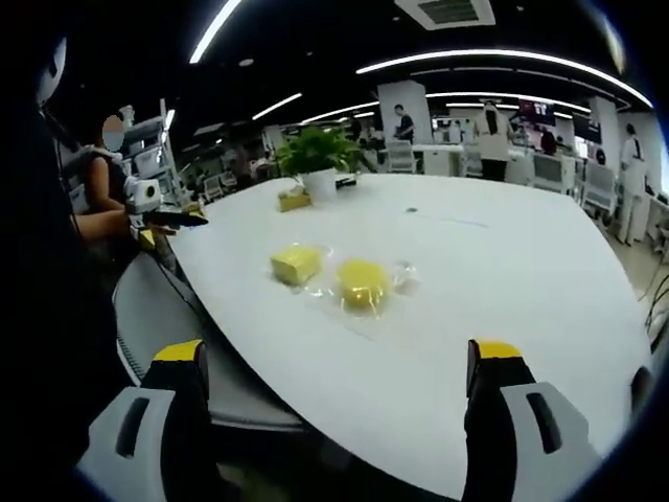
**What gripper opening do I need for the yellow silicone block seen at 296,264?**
around 9.8 centimetres

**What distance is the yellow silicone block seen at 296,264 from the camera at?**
around 40.3 centimetres

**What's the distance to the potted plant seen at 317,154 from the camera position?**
around 83.3 centimetres

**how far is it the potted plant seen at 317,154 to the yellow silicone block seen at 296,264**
around 59.1 centimetres

